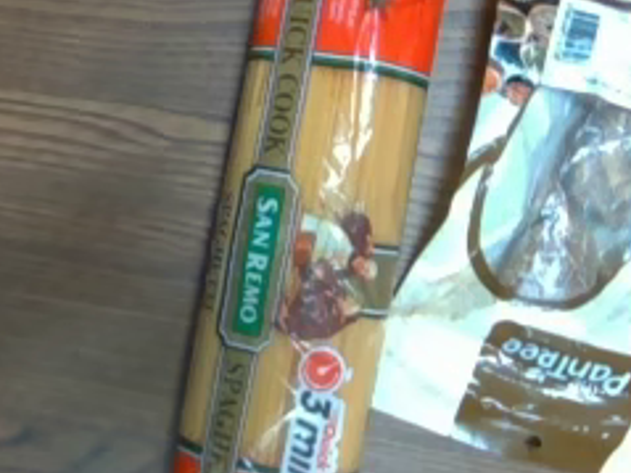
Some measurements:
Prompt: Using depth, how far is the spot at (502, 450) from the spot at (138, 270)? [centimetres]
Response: 18.6

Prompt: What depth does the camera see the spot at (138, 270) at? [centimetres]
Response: 40.6

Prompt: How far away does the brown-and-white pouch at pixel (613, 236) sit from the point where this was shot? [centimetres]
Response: 39.5

